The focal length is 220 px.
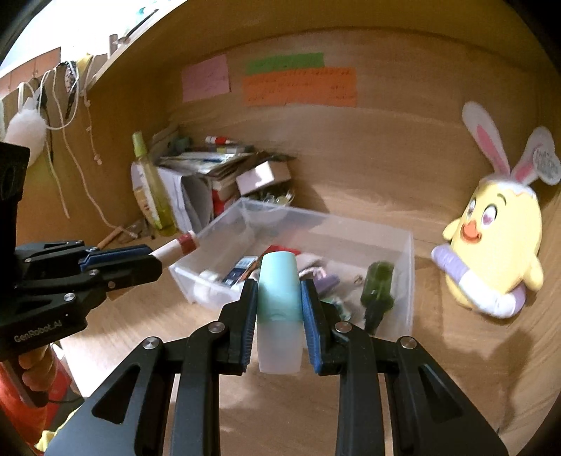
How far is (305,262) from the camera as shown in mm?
296

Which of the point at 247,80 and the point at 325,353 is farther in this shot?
the point at 247,80

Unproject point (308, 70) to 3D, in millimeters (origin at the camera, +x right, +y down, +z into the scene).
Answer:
(50, -256, 269)

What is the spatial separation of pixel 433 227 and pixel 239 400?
1.248 ft

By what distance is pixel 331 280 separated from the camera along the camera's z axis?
0.838 ft

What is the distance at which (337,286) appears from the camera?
27.7 cm

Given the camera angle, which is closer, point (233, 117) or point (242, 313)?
point (242, 313)

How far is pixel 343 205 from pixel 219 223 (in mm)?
219

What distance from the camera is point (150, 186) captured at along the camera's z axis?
346 millimetres

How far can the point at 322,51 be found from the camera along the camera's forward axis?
238 mm

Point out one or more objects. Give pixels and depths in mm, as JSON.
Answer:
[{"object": "tube", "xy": [177, 248], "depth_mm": 144}, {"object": "dark green bottle", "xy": [379, 282], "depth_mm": 224}]

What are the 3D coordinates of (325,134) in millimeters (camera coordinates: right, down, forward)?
(80, -161, 323)

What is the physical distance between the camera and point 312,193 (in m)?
0.397

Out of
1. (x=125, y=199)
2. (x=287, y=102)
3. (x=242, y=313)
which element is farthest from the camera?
(x=125, y=199)

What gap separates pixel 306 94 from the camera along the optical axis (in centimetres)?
29.6

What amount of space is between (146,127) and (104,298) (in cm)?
49.7

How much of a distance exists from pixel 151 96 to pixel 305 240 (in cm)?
51.3

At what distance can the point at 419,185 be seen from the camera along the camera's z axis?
284 millimetres
